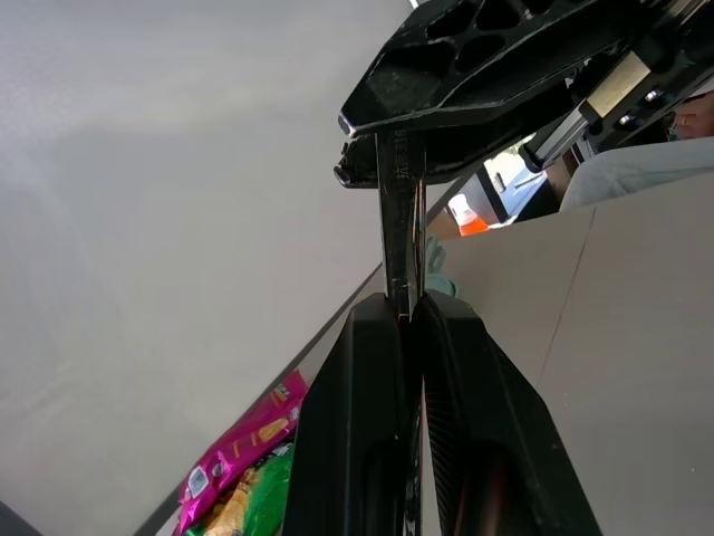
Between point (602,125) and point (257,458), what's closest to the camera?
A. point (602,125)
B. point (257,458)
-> A. point (602,125)
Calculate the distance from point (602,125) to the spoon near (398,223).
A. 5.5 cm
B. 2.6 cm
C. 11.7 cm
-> A. 5.5 cm
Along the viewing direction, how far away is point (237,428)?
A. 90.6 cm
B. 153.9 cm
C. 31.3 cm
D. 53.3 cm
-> D. 53.3 cm
